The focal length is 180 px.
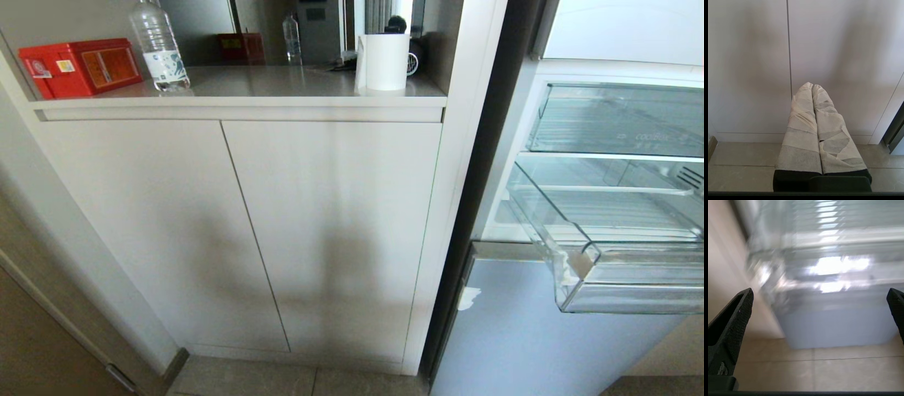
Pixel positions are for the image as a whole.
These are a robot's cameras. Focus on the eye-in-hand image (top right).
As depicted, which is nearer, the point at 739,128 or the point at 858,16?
the point at 858,16

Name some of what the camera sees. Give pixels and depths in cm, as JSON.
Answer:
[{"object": "cabinet doors", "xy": [785, 54], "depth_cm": 67.2}]

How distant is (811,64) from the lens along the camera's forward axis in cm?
71.0

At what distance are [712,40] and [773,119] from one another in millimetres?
485

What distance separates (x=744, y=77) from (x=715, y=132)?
0.491m

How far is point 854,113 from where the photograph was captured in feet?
3.037

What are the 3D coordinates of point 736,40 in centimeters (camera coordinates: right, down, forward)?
(-24.5, -20.2, 62.4)

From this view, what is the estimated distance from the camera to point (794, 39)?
24.89 inches

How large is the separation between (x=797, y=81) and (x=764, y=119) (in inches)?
12.45

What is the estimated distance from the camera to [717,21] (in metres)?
0.573

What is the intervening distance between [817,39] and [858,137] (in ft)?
2.225

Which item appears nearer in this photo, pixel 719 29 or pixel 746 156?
pixel 719 29

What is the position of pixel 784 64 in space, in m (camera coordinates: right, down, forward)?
(-0.086, -0.131, 0.705)

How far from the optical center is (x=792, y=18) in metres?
0.580

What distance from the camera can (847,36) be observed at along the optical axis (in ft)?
2.076

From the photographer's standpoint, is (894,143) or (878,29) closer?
(878,29)

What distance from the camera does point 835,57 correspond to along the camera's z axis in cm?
68.9

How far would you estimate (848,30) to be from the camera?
61.7 centimetres
